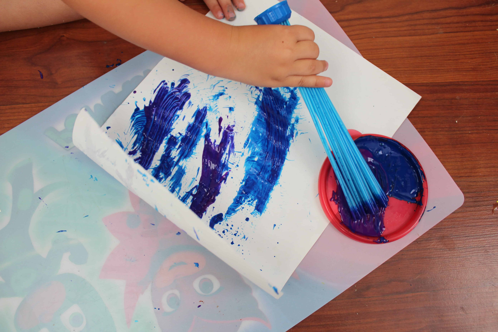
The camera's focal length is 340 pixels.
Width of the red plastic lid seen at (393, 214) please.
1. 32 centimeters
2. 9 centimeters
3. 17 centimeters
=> 2
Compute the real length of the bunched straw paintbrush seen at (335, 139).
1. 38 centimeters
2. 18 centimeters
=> 2
